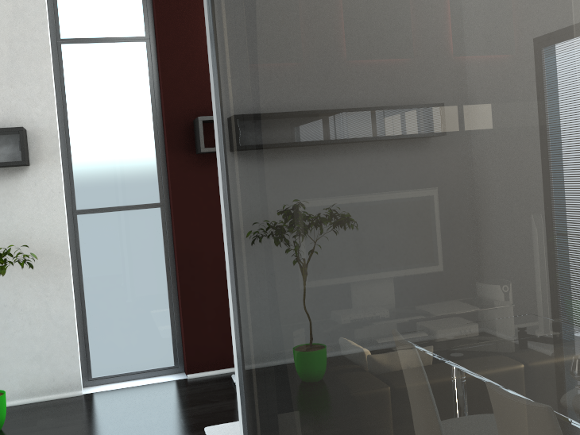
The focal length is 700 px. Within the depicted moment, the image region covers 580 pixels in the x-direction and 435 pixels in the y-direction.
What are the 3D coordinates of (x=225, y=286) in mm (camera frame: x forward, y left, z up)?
(6357, 583, -625)

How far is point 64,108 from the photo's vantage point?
6.13m

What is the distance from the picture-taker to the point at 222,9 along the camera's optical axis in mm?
1770

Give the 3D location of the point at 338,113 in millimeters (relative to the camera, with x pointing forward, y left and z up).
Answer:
(1019, -71, 150)

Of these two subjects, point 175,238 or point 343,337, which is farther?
point 175,238

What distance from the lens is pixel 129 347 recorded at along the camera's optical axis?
20.9 ft

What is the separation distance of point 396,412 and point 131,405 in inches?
200

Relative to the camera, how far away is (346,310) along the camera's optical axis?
1.07 m

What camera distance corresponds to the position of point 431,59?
28.9 inches

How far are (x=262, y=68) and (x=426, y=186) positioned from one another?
2.41 feet

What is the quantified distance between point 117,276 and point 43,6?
240cm

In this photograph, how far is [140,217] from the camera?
20.8 ft

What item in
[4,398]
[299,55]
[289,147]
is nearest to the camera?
[299,55]

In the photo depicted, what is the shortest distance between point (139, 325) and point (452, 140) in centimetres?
597

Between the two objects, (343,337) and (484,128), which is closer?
(484,128)

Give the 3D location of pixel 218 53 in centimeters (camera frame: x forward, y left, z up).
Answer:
(187, 19, 44)

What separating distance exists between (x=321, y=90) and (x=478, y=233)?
1.57ft

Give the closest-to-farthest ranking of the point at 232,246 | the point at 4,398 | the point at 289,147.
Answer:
1. the point at 289,147
2. the point at 232,246
3. the point at 4,398

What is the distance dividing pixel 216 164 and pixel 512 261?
5.76m

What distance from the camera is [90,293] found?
20.5ft

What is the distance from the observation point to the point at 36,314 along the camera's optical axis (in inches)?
234

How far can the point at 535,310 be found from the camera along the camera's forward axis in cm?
60

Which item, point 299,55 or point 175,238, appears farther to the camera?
point 175,238
